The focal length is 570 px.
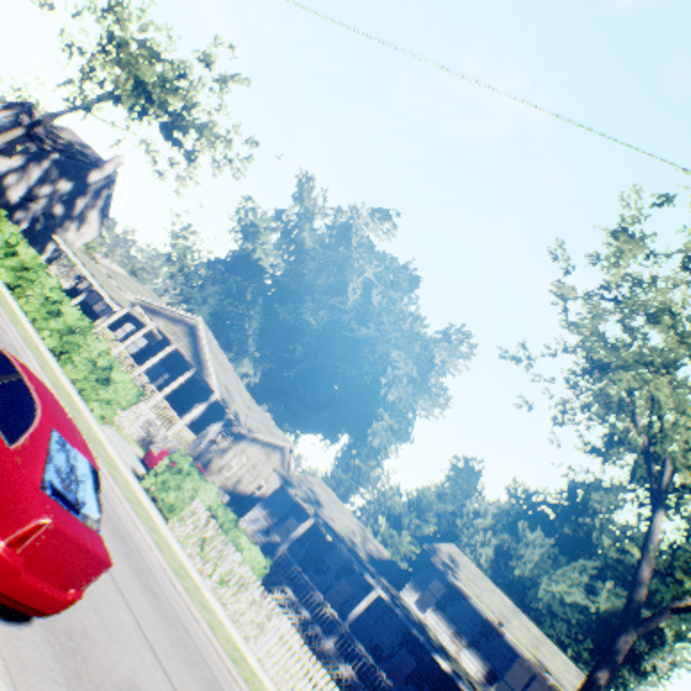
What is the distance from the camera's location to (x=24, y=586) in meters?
6.18

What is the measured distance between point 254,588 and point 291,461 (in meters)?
26.0

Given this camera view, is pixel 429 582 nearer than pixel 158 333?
Yes

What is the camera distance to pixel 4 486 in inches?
242

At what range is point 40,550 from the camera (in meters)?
6.16

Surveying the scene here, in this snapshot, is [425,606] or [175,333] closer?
[425,606]

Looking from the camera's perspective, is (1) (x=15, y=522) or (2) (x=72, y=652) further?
(2) (x=72, y=652)

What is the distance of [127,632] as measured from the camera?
9.80m

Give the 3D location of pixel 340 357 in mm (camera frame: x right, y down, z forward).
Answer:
(-468, 1358, 73718)

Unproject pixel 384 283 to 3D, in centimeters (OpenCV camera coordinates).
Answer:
(503, -792, 7011)

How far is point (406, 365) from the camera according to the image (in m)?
64.2

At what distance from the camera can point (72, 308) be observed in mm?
25476

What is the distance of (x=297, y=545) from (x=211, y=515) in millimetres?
17956

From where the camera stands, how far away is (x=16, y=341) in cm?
1996

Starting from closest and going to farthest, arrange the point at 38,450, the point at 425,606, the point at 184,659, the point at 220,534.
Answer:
the point at 38,450, the point at 184,659, the point at 220,534, the point at 425,606

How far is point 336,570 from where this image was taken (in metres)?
34.9

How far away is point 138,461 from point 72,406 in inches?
228

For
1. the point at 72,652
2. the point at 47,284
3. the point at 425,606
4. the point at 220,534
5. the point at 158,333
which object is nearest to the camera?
the point at 72,652

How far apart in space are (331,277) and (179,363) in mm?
31205

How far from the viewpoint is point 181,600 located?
47.3ft

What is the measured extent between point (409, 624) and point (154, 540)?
54.6 feet

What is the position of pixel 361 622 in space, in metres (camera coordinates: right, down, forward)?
(1.03, 15.30, 33.16)

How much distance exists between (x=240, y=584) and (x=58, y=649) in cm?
1109
